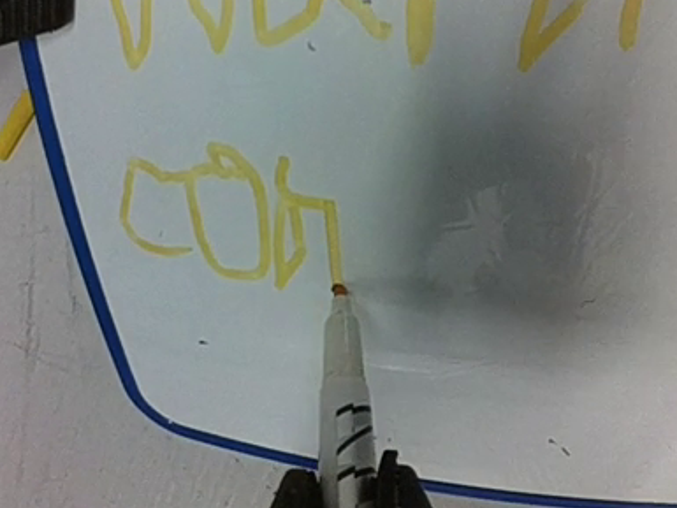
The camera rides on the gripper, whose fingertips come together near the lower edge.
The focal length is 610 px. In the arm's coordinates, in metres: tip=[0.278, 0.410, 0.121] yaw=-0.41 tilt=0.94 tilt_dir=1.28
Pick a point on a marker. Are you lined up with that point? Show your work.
Marker: pixel (349, 459)
Where the gripper would land if lowered vertically: (410, 479)
Gap right in the image ≈ -0.001 m
Gap up in the image ≈ 0.005 m
Image right, in the arm's axes = (cos(yaw), sin(yaw)) = (cos(-0.41), sin(-0.41)) = (0.917, -0.399)
Image up, in the arm's axes = (-sin(yaw), cos(yaw)) = (0.399, 0.917)
Move = gap right × image right + gap up × image up = -0.001 × (0.917, -0.399) + 0.005 × (0.399, 0.917) = (0.001, 0.005) m
Goal = tip + move = (0.278, 0.410) + (0.001, 0.005) = (0.279, 0.415) m
Length of the move = √(0.001² + 0.005²) = 0.005 m
Lined up (within 0.02 m)? 0.005 < 0.02, so yes
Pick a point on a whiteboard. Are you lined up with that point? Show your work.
Whiteboard: pixel (553, 46)
Where the gripper would land if lowered vertically: (410, 479)
Gap right in the image ≈ 0.040 m
Gap up in the image ≈ 0.074 m
Image right, in the arm's axes = (cos(yaw), sin(yaw)) = (cos(-0.41), sin(-0.41)) = (0.917, -0.399)
Image up, in the arm's axes = (-sin(yaw), cos(yaw)) = (0.399, 0.917)
Move = gap right × image right + gap up × image up = 0.040 × (0.917, -0.399) + 0.074 × (0.399, 0.917) = (0.066, 0.052) m
Goal = tip + move = (0.278, 0.410) + (0.066, 0.052) = (0.344, 0.462) m
Length of the move = √(0.066² + 0.052²) = 0.084 m
Lined up (within 0.02 m)? 0.084 ≥ 0.02, so no
